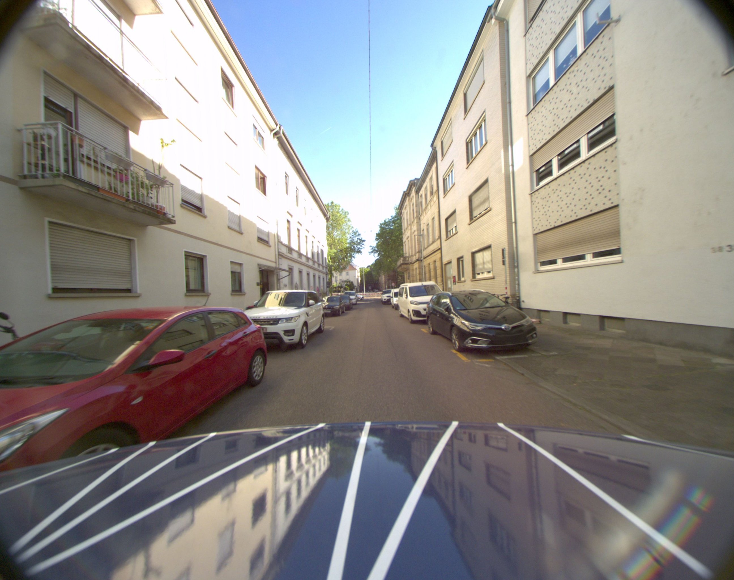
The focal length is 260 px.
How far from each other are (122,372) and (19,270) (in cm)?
463

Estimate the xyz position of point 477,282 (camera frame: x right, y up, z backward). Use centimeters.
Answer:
(563, 56, -1330)

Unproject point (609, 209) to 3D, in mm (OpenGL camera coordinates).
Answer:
(5825, 1999, -6217)

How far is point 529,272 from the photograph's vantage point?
9.50 meters

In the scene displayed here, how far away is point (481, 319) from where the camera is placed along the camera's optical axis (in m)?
6.11

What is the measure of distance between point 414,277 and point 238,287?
22884 mm

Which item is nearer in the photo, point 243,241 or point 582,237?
point 582,237

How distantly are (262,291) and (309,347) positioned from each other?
9571 millimetres

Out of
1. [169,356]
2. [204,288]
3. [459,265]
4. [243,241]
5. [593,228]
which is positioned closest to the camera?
[169,356]

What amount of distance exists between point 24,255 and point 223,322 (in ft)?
13.4

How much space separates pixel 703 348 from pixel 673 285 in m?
1.19

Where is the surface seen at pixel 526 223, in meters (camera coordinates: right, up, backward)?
(5.80, 2.53, -9.47)

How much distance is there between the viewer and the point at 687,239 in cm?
471

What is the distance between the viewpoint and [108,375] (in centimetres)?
231

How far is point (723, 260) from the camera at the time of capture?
168 inches

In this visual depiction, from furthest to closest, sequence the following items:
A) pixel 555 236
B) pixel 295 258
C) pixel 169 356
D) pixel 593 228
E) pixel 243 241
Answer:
pixel 295 258 → pixel 243 241 → pixel 555 236 → pixel 593 228 → pixel 169 356

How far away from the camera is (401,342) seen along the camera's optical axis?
330 inches

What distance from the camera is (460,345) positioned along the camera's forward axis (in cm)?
589

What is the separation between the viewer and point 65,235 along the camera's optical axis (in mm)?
5349

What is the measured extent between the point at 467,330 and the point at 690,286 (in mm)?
3950

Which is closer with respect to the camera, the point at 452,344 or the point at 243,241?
the point at 452,344

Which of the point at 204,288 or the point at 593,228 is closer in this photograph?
the point at 593,228

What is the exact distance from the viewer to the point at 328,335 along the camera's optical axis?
10.3 meters
